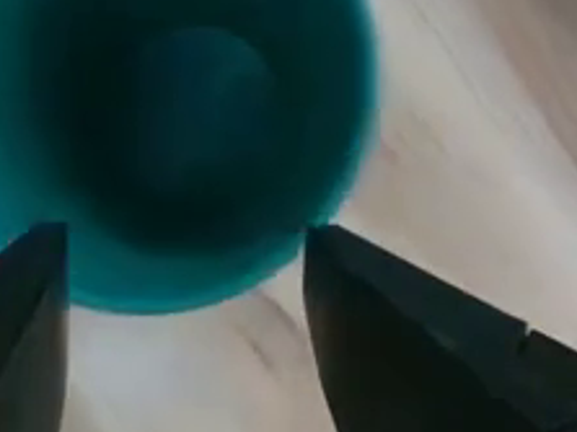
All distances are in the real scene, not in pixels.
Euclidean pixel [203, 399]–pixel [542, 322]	92 millimeters
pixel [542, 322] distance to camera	241 millimeters
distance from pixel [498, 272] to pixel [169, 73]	103 millimeters
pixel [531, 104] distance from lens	238 millimeters
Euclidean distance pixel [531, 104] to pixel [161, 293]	136 millimeters
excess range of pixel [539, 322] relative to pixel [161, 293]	100 millimeters
